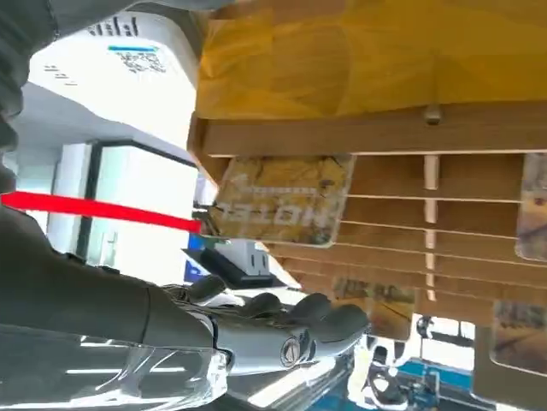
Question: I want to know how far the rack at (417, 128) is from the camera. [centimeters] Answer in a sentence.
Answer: The rack at (417, 128) lies at roughly 12.6 centimeters from the camera.

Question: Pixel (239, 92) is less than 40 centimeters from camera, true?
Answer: yes

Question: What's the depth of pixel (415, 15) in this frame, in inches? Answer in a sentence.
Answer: The depth of pixel (415, 15) is 5.0 inches.

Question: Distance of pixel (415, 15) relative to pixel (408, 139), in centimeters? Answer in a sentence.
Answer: Taking depth into account, pixel (408, 139) and pixel (415, 15) are 4.2 centimeters apart.

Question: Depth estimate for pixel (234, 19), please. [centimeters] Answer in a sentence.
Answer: In this image, the depth of pixel (234, 19) is roughly 16.0 centimeters.

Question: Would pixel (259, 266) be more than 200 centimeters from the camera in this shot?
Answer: no

